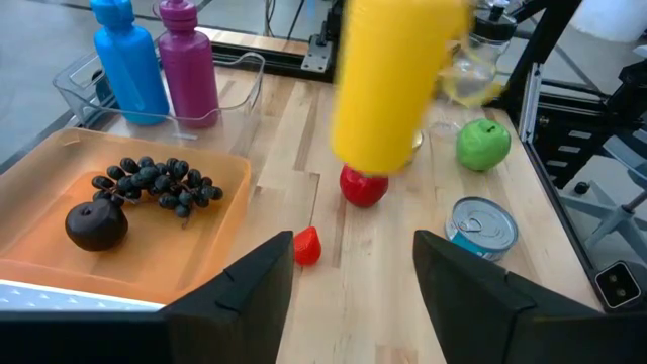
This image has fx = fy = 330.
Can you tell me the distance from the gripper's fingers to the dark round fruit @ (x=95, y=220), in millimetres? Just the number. 347
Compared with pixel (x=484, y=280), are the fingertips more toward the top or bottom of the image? top
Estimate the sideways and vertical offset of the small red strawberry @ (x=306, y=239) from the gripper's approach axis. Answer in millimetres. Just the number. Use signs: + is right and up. -33, -130
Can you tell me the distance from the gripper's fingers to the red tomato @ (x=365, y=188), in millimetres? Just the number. 317
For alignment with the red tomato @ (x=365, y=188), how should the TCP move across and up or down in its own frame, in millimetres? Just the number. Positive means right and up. 39, -94
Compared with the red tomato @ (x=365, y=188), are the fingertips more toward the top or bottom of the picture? bottom
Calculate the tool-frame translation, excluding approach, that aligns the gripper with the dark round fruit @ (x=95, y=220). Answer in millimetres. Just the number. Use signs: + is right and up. -256, -98
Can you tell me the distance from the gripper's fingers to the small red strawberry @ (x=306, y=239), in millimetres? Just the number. 269
